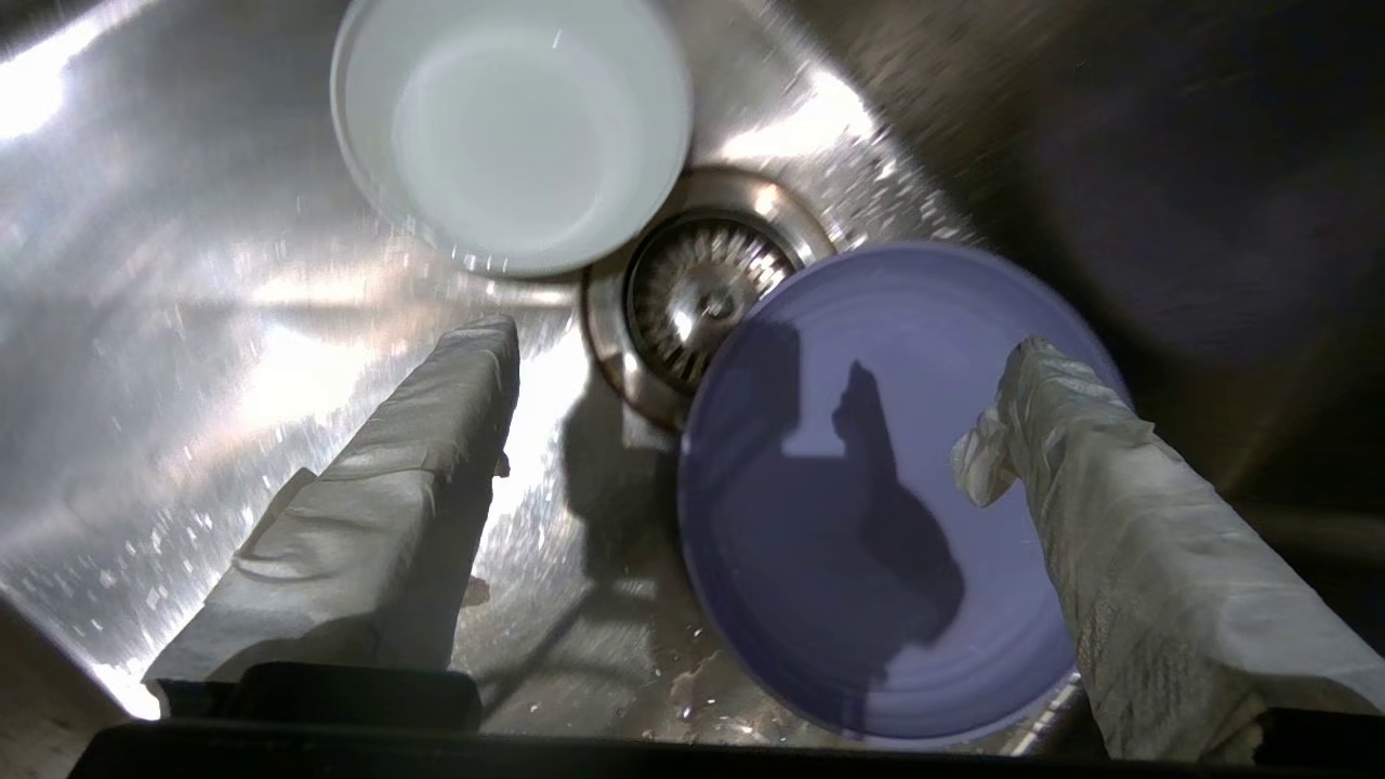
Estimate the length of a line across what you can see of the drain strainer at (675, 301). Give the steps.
Actual size ≈ 11.0 cm
Edges: (608, 379), (777, 186)
Size in the image = √((777 − 608)² + (379 − 186)²) = 257 px
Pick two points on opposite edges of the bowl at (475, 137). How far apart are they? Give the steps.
Actual size ≈ 11.7 cm
Edges: (338, 137), (688, 137)
Size in the image = 688 − 338 = 350 px
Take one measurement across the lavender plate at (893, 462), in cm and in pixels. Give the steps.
Actual size ≈ 19.9 cm
Edges: (845, 732), (933, 244)
Size in the image = √((933 − 845)² + (732 − 244)²) = 496 px
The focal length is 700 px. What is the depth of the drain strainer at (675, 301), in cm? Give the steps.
Depth = focal length × actual size ÷ size in the image = 700 × 11.0 ÷ 257 = 30.0 cm
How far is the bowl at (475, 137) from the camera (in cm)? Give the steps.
Depth = focal length × actual size ÷ size in the image = 700 × 11.7 ÷ 350 = 23.4 cm
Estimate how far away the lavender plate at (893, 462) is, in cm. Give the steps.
Depth = focal length × actual size ÷ size in the image = 700 × 19.9 ÷ 496 = 28.1 cm
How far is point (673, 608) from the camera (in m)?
0.287
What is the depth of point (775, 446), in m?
0.288
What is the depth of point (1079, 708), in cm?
30.5
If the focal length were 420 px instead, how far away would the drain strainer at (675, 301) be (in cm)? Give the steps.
Depth = focal length × actual size ÷ size in the image = 420 × 11.0 ÷ 257 = 18.0 cm
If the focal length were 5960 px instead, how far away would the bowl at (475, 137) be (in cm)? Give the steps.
Depth = focal length × actual size ÷ size in the image = 5960 × 11.7 ÷ 350 = 199.2 cm
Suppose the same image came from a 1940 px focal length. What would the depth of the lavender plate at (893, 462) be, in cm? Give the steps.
Depth = focal length × actual size ÷ size in the image = 1940 × 19.9 ÷ 496 = 77.8 cm
